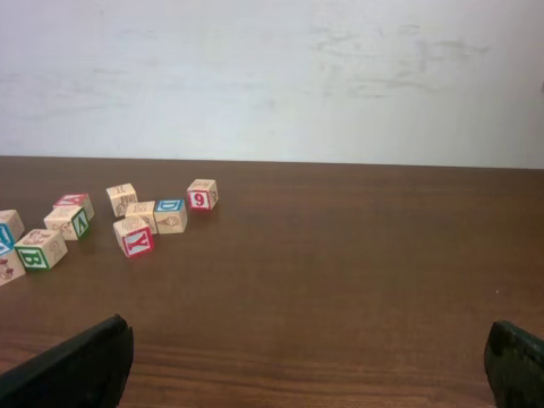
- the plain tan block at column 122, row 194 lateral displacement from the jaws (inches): left by 9
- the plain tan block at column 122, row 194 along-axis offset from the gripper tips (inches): 14
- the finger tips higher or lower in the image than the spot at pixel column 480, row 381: higher
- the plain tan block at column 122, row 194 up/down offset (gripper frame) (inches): down by 4
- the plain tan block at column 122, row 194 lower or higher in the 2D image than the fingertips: higher
